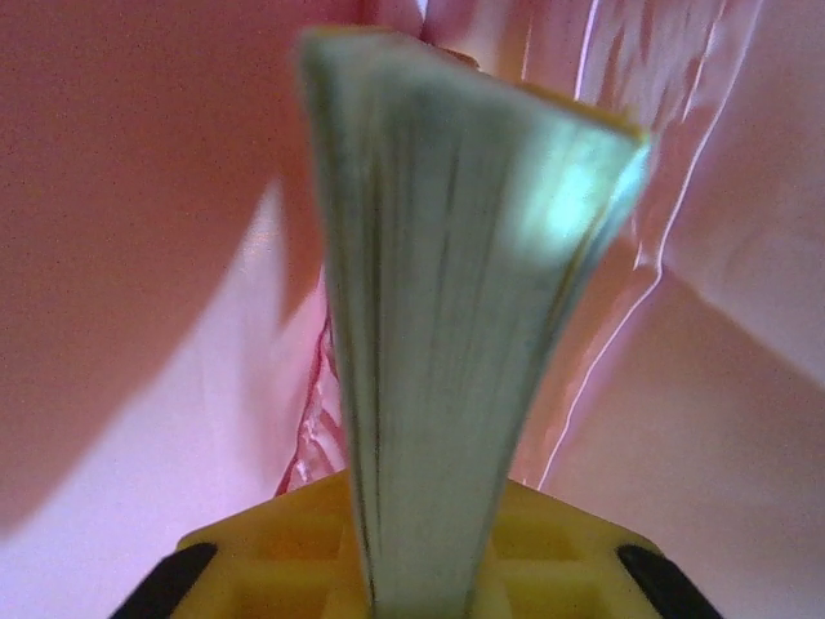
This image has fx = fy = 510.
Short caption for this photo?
Gripper holding a book-like object
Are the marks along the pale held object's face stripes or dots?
Stripes
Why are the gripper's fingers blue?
They aren't blue; the gripper's fingers are yellow with black parts.
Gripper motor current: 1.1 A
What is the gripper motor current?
1.1 A
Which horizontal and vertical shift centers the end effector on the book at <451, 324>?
0.1 in right, then 1.9 in up
